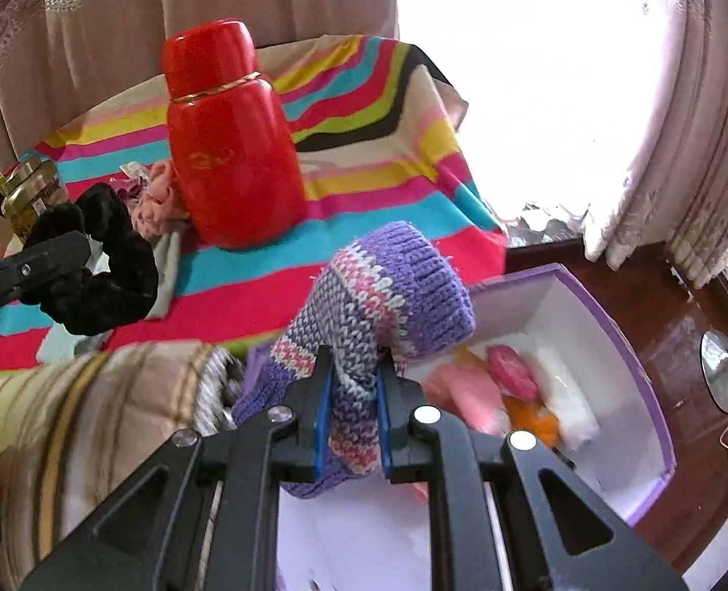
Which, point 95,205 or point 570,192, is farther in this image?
point 570,192

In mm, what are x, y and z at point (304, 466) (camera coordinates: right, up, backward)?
(-14, -41, -67)

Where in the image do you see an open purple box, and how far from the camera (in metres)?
(587,320), 0.253 metres

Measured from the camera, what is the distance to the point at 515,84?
26.02 inches

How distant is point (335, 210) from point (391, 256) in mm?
254

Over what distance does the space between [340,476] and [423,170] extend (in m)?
0.368

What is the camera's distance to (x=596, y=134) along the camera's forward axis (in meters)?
0.817

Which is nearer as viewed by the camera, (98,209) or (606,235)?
(98,209)

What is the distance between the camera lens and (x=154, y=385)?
174 millimetres

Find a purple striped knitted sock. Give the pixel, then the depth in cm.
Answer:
[387,284], 10.9 cm

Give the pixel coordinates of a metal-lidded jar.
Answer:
[34, 192]

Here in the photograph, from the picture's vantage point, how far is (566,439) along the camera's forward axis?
0.246m

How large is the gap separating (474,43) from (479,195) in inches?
21.53

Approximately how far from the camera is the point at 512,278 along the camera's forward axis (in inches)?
10.39

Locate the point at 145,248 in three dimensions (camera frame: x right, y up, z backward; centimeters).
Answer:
(-11.4, 2.2, -13.5)

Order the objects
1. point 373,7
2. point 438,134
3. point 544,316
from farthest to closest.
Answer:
point 373,7, point 438,134, point 544,316

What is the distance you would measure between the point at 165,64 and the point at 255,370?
28.0 centimetres

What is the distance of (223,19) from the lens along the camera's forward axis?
0.422 metres

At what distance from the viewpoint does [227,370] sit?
222 millimetres

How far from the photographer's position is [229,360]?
229 mm
